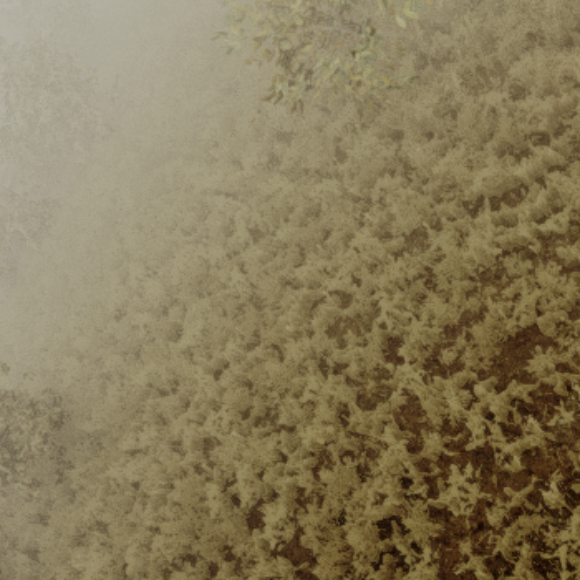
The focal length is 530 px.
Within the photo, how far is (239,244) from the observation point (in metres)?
10.4

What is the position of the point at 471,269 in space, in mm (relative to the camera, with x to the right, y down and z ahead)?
(2304, -261, 7113)

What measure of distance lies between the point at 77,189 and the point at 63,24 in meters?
9.93

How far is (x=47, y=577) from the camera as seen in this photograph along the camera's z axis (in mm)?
9021

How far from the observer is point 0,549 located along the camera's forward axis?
10.8 m

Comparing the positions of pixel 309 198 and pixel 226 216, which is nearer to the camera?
pixel 309 198

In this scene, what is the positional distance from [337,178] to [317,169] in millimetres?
473

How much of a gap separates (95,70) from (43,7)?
7.37 meters

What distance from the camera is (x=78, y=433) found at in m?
10.8

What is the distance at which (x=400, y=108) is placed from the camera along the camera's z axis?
8.46 meters

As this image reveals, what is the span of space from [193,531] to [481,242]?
5.87 m

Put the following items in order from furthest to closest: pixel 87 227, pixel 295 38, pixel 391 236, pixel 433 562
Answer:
pixel 87 227 → pixel 391 236 → pixel 295 38 → pixel 433 562

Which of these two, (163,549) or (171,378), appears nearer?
(163,549)

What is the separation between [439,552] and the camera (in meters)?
5.86

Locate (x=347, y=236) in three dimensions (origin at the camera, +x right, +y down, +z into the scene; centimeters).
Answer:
(88, -85, 863)

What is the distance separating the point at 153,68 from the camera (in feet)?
59.0

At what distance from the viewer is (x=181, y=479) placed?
874 cm

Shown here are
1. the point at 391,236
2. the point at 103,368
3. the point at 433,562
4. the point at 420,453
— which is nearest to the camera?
the point at 433,562

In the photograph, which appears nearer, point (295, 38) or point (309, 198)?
point (295, 38)

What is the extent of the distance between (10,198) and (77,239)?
2.87 m

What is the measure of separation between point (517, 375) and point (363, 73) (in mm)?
4167

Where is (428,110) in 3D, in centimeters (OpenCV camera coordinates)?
(204, -270, 830)

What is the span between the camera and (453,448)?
248 inches
